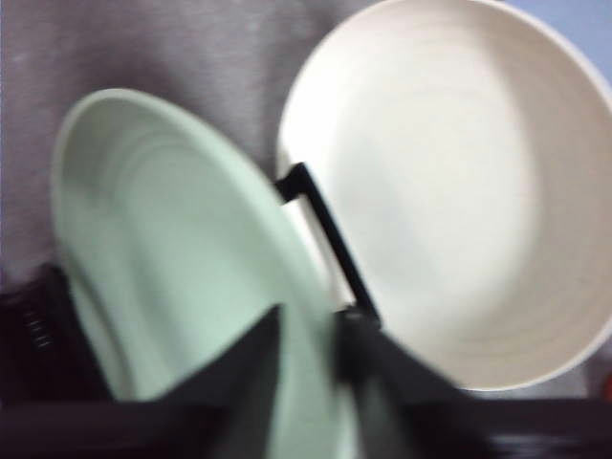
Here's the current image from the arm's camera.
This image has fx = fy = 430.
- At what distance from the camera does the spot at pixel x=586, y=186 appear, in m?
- 0.183 m
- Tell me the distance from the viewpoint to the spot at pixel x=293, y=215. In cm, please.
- 29.8 cm
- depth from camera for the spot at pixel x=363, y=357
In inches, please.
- 4.0 in
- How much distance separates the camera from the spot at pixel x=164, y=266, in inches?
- 8.2 in
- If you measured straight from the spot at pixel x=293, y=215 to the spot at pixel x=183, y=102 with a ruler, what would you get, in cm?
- 12.0 cm
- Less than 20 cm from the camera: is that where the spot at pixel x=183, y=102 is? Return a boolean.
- false
